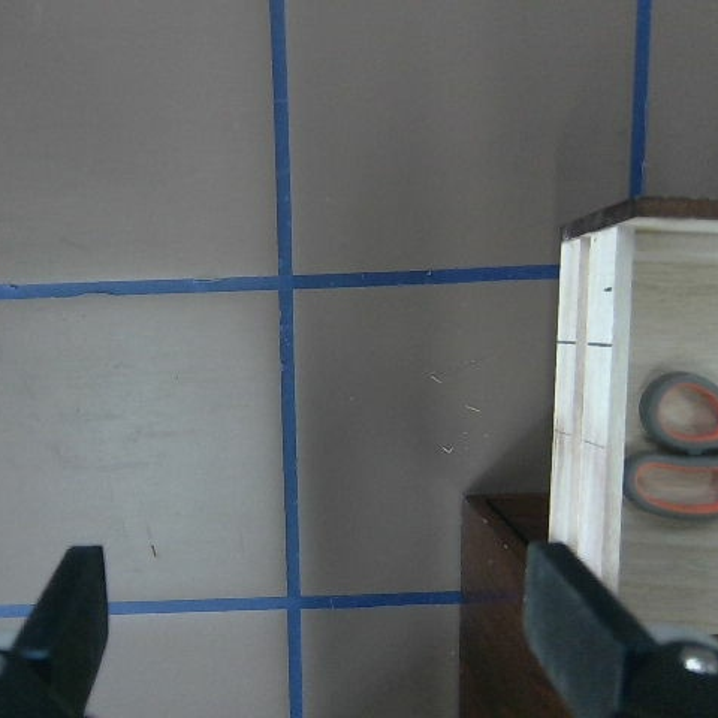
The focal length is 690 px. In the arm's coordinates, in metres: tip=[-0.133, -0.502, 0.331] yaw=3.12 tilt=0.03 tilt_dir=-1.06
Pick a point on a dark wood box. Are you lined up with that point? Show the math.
Dark wood box: pixel (509, 600)
Spot straight below the gripper: (283, 404)
Error right in the picture ≈ 0.131 m
Error up in the picture ≈ -0.105 m
Picture right, in the arm's axes = (cos(yaw), sin(yaw)) = (cos(3.12), sin(3.12)) = (-1.000, 0.022)
Picture up, in the arm's axes = (-sin(yaw), cos(yaw)) = (-0.022, -1.000)
Move = error right * picture right + error up * picture up = 0.131 * (-1.000, 0.022) + (-0.105) * (-0.022, -1.000) = (-0.129, 0.108) m
Target = tip + move = (-0.133, -0.502) + (-0.129, 0.108) = (-0.262, -0.394) m
Length of the move = sqrt((-0.129)^2 + 0.108^2) = 0.168 m
Lined up (within 0.02 m)? 0.168 >= 0.02, so no
